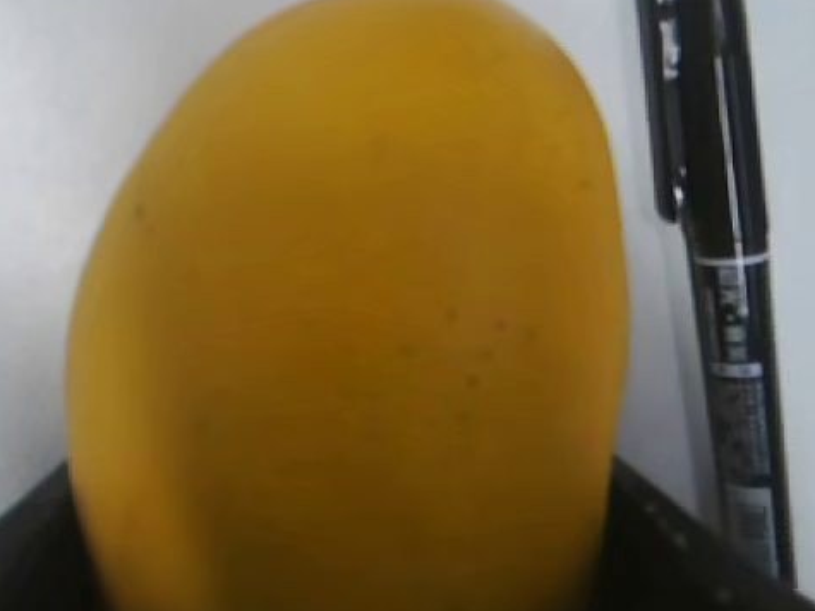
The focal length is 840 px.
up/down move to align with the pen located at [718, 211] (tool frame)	up by 0.040 m
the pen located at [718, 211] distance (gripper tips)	0.073 m
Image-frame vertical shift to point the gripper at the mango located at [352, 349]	up
